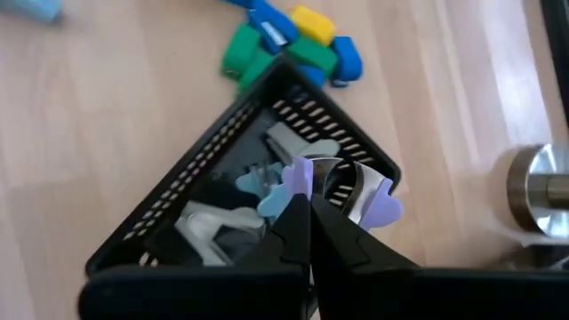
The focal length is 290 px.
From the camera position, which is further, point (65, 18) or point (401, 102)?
point (401, 102)

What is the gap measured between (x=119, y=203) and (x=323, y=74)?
166mm

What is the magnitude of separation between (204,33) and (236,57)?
0.037 meters

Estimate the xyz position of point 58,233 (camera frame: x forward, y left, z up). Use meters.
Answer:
(0.171, 0.135, -0.044)

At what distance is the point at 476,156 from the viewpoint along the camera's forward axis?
292 mm

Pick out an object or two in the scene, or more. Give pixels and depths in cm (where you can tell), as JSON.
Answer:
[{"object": "basket", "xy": [178, 213], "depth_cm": 18.9}, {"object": "purple staple remover", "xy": [380, 208]}]

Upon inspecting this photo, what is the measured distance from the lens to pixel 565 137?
34.4 cm

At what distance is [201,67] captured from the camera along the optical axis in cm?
20.6

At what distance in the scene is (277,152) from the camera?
0.213 meters

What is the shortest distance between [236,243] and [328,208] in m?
0.105

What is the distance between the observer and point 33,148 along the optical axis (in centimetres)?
17.0

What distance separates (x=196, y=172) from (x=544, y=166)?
0.352m

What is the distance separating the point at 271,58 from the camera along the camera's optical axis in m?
0.207

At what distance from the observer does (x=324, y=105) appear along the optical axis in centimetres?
18.6

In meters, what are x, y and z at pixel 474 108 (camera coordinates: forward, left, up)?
(0.295, -0.197, 0.054)

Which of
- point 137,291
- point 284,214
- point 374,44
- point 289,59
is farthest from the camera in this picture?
point 374,44

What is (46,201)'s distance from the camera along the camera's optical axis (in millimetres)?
170

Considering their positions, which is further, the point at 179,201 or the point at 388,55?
the point at 388,55
